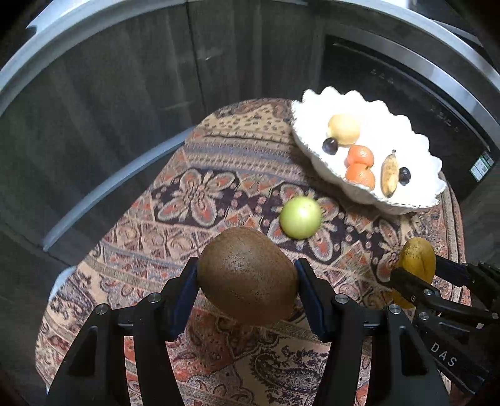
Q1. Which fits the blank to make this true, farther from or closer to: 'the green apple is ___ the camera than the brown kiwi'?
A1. farther from

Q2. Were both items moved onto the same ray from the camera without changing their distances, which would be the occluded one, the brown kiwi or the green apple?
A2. the green apple

